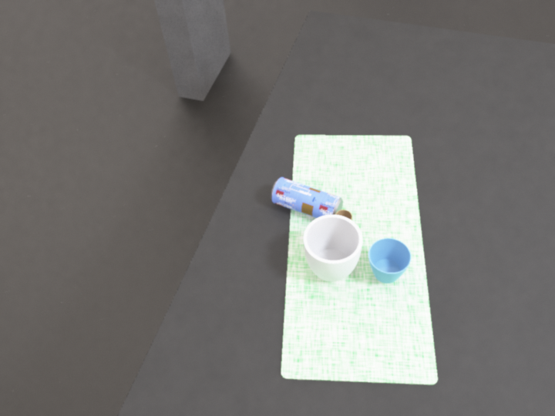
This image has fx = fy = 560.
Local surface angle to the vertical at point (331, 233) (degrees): 8 deg
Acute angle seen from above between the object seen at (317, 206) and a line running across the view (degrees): 26 deg
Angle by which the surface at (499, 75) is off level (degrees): 0 deg
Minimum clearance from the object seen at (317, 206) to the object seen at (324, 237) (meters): 0.03m
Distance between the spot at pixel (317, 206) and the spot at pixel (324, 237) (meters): 0.06m
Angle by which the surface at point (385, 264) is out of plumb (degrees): 90 deg
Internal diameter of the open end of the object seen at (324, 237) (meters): 0.09m
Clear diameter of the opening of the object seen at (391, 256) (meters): 0.07m
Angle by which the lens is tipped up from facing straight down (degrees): 37 deg
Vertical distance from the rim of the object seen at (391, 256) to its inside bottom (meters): 0.05m
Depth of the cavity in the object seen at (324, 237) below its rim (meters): 0.08m
